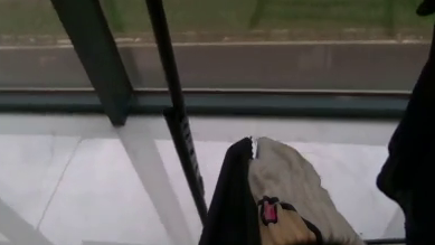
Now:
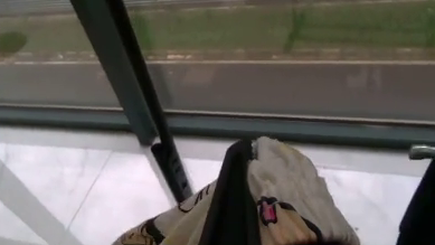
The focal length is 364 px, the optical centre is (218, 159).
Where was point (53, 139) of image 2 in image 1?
[13, 125]
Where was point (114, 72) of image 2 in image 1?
[84, 49]
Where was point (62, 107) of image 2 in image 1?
[21, 91]
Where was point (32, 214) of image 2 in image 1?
[1, 204]
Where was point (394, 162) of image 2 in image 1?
[362, 131]
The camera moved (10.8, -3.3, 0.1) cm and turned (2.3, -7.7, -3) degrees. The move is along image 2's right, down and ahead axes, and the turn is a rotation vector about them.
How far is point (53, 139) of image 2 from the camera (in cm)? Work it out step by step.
In image 1: (13, 125)
Lens distortion: small
Without the rotation = (13, 125) rotated by (-2.3, 7.7, 3) degrees = (75, 133)
Disparity in x = 75 - 53 = 22 px
Pixels from centre = 75 - 218 = -143 px
Depth = (focal length * move right - pixels from centre * move ahead) / disparity = (364 * 10.8 - (-143) * 0.1) / 22 = (3931.2 - (-14.3)) / 22 = 3945.5 / 22 = 179.3 cm
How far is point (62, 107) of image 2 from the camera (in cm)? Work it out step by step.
In image 1: (21, 91)
Lens distortion: small
Without the rotation = (21, 91) rotated by (-2.3, 7.7, 3) degrees = (84, 101)
Disparity in x = 84 - 62 = 22 px
Pixels from centre = 84 - 218 = -134 px
Depth = (focal length * move right - pixels from centre * move ahead) / disparity = (364 * 10.8 - (-134) * 0.1) / 22 = (3931.2 - (-13.4)) / 22 = 3944.6 / 22 = 179.3 cm
